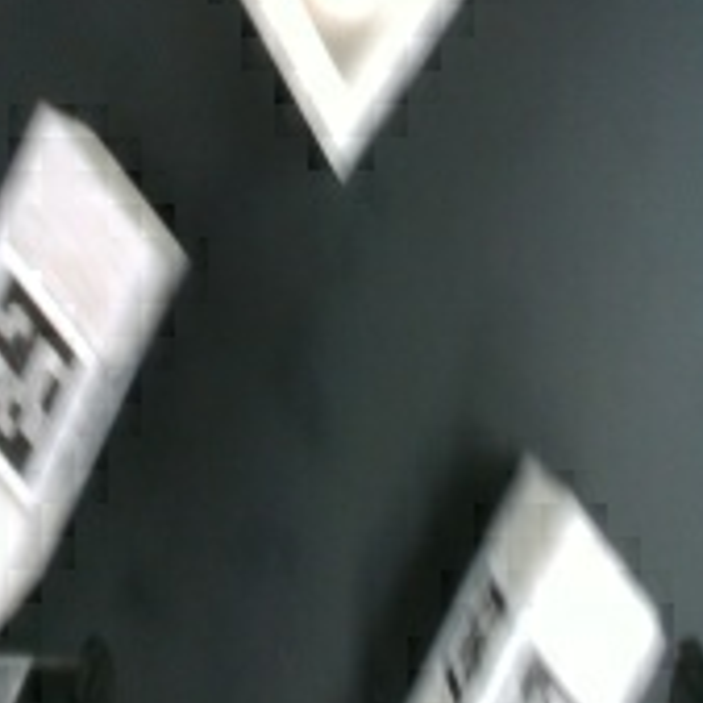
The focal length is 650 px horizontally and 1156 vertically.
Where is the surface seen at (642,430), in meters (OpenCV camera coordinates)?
(0.082, 0.013, 0.187)

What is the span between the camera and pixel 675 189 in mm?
185

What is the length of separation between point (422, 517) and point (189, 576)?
0.211ft

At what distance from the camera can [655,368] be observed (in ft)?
0.61

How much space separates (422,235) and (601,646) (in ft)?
0.24

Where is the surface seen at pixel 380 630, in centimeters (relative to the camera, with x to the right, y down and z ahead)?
(0.8, 4.4, 18.3)

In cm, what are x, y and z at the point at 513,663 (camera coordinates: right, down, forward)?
(3.8, 4.1, 15.5)

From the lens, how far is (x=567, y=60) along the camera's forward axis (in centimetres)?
18.1

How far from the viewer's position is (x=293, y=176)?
6.91 inches

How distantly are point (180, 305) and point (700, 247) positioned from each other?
144 mm

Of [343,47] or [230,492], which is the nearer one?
[343,47]

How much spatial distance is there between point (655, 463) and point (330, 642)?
9.6cm

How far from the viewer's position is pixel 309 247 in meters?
0.18

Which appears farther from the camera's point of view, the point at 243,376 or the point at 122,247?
the point at 243,376

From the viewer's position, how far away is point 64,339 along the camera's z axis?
0.472ft

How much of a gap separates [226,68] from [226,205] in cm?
2.0

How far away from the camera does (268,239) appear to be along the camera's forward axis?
176 mm

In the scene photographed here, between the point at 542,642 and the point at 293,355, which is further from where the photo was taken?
the point at 293,355

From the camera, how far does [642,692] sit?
0.621ft

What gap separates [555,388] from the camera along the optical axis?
7.25 inches
